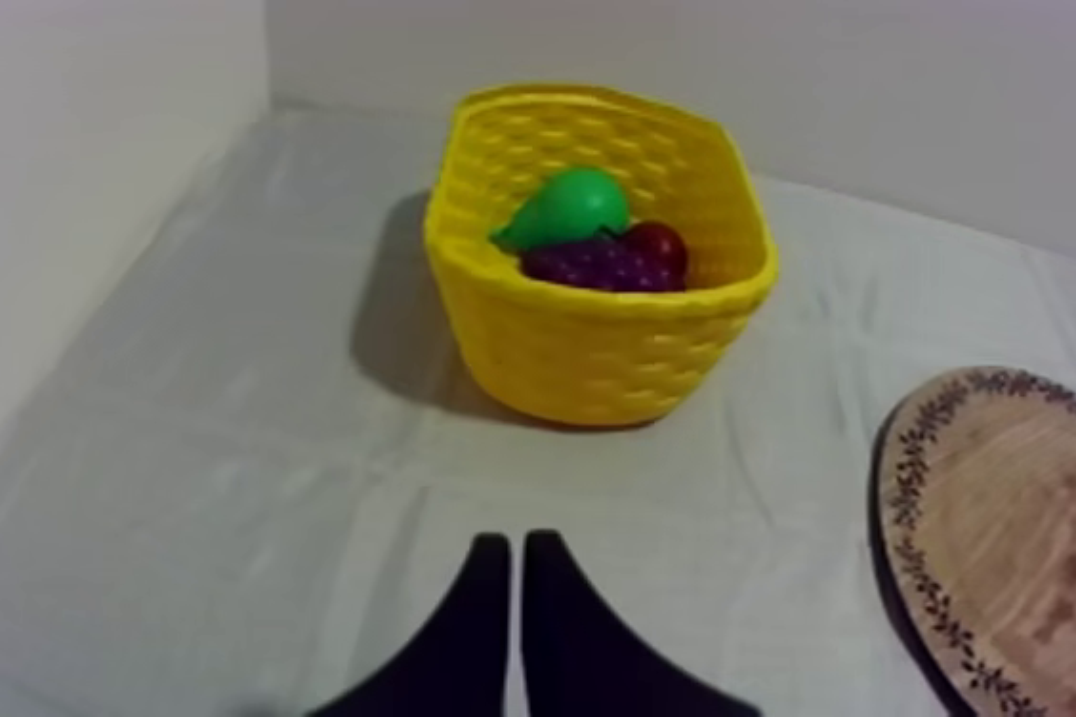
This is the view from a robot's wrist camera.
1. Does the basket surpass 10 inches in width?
nope
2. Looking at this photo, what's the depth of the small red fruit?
Close to 18.6 inches.
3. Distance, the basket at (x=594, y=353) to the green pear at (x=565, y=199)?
Straight line: 6.5 inches.
